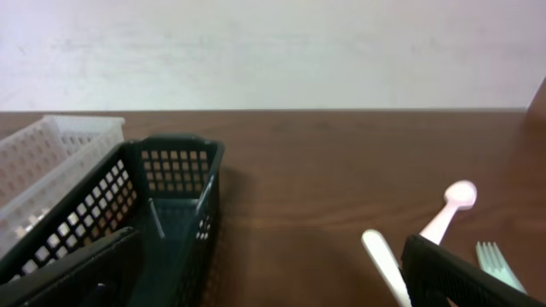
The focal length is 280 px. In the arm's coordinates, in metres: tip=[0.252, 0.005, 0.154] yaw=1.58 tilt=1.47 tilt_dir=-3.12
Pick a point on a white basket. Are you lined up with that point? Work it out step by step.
White basket: at (52, 152)
Spot straight below the gripper: below the picture
Offset right in the picture: about -0.304 m
Offset up in the picture: about 0.252 m
Picture right, in the arm's axes = (cos(yaw), sin(yaw)) = (cos(1.58), sin(1.58)) = (-0.009, 1.000)
Picture up, in the arm's axes = (-sin(yaw), cos(yaw)) = (-1.000, -0.009)
Move = offset right * picture right + offset up * picture up = -0.304 * (-0.009, 1.000) + 0.252 * (-1.000, -0.009) = (-0.249, -0.306) m
New position = tip + move = (0.252, 0.005) + (-0.249, -0.306) = (0.003, -0.301) m
Distance to move = sqrt((-0.249)^2 + (-0.306)^2) = 0.395 m
Lined up (within 0.02 m)? 0.395 >= 0.02, so no
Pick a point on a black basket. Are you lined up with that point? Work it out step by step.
Black basket: at (148, 190)
Spot straight below the gripper: below the picture
Offset right in the picture: about -0.168 m
Offset up in the picture: about 0.215 m
Picture right, in the arm's axes = (cos(yaw), sin(yaw)) = (cos(1.58), sin(1.58)) = (-0.009, 1.000)
Picture up, in the arm's axes = (-sin(yaw), cos(yaw)) = (-1.000, -0.009)
Move = offset right * picture right + offset up * picture up = -0.168 * (-0.009, 1.000) + 0.215 * (-1.000, -0.009) = (-0.213, -0.170) m
New position = tip + move = (0.252, 0.005) + (-0.213, -0.170) = (0.039, -0.165) m
Distance to move = sqrt((-0.213)^2 + (-0.170)^2) = 0.273 m
Lined up (within 0.02 m)? 0.273 >= 0.02, so no
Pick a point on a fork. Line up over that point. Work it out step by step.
Fork: at (493, 264)
Spot straight below the gripper: below the picture
Offset right in the picture: about 0.210 m
Offset up in the picture: about 0.117 m
Picture right, in the arm's axes = (cos(yaw), sin(yaw)) = (cos(1.58), sin(1.58)) = (-0.009, 1.000)
Picture up, in the arm's axes = (-sin(yaw), cos(yaw)) = (-1.000, -0.009)
Move = offset right * picture right + offset up * picture up = 0.210 * (-0.009, 1.000) + 0.117 * (-1.000, -0.009) = (-0.119, 0.209) m
New position = tip + move = (0.252, 0.005) + (-0.119, 0.209) = (0.133, 0.214) m
Distance to move = sqrt((-0.119)^2 + 0.209^2) = 0.241 m
Lined up before the move (within 0.02 m)? 0.241 >= 0.02, so no
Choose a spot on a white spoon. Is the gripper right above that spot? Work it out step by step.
White spoon: at (461, 193)
Spot straight below the gripper: below the picture
Offset right in the picture: about 0.239 m
Offset up in the picture: about 0.223 m
Picture right, in the arm's axes = (cos(yaw), sin(yaw)) = (cos(1.58), sin(1.58)) = (-0.009, 1.000)
Picture up, in the arm's axes = (-sin(yaw), cos(yaw)) = (-1.000, -0.009)
Move = offset right * picture right + offset up * picture up = 0.239 * (-0.009, 1.000) + 0.223 * (-1.000, -0.009) = (-0.225, 0.237) m
New position = tip + move = (0.252, 0.005) + (-0.225, 0.237) = (0.027, 0.242) m
Distance to move = sqrt((-0.225)^2 + 0.237^2) = 0.327 m
Lined up (within 0.02 m)? 0.327 >= 0.02, so no
